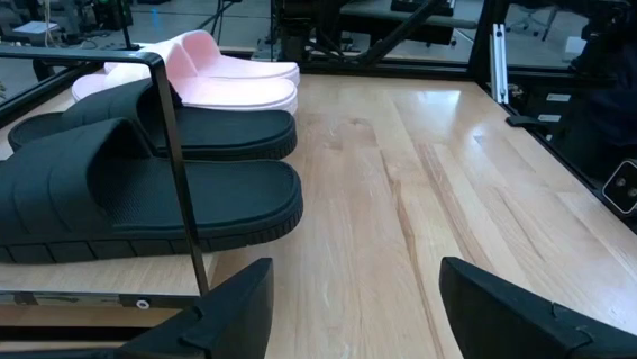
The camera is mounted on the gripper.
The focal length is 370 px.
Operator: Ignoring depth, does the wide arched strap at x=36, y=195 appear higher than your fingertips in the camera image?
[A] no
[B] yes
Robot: B
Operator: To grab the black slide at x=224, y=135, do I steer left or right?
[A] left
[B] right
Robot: A
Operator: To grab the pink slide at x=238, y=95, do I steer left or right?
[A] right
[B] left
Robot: B
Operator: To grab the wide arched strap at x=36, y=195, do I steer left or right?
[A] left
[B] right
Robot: A
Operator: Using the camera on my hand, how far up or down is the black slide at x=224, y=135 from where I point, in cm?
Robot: up by 0.5 centimetres
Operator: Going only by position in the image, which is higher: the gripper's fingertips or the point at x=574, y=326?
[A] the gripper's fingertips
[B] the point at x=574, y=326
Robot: A
